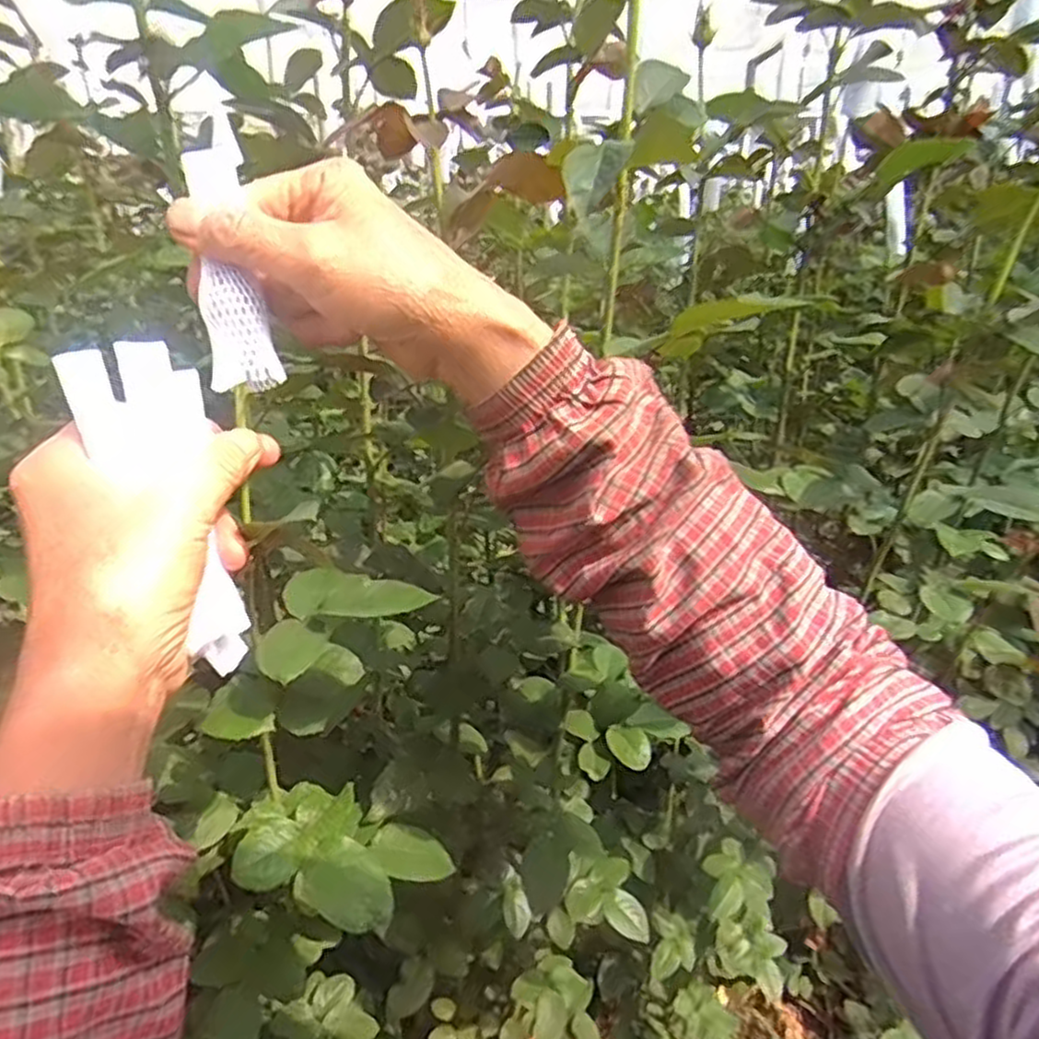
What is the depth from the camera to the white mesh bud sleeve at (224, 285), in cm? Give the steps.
Edges: (211, 115), (268, 390)
Real span across the view ≈ 11.9 cm
Span in pixels = √((268 − 211)² + (390 − 115)²) = 281 px
Focal length ≈ 740 px
Depth = focal length × real span / span in pixels = 740 × 11.9 / 281 = 31.3 cm
